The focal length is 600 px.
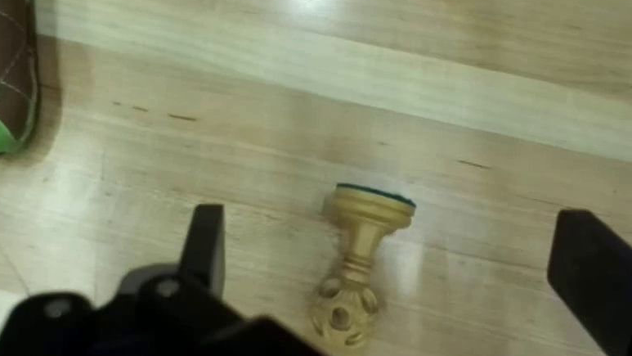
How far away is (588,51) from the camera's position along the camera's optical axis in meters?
0.255

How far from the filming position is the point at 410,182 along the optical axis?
0.796 ft

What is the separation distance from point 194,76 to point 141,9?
0.038 meters

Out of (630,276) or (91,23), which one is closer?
(630,276)

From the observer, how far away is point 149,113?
0.244 m

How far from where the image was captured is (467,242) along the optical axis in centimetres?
24.0

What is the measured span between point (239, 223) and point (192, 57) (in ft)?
0.237

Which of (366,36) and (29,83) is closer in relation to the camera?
(29,83)

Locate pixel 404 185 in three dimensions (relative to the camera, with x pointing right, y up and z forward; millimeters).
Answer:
(35, -3, 242)

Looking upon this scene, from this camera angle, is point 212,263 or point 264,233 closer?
point 212,263

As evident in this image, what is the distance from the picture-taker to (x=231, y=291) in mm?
234

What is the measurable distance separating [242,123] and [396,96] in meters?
0.064

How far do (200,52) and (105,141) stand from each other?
0.054m

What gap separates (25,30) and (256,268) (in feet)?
0.430

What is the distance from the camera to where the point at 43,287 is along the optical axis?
0.761ft

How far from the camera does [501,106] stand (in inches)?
9.81

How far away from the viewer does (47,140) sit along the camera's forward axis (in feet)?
0.790

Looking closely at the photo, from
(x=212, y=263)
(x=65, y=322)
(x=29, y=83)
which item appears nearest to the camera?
(x=65, y=322)

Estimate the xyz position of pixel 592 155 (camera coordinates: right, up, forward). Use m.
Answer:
(0.110, 0.009, 0.247)

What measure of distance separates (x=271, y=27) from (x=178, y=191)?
3.10 inches

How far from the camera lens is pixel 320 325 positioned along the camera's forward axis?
0.211 m

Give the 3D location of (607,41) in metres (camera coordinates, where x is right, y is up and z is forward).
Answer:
(0.121, 0.057, 0.256)

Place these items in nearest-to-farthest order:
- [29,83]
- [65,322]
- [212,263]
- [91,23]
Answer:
[65,322] → [212,263] → [29,83] → [91,23]
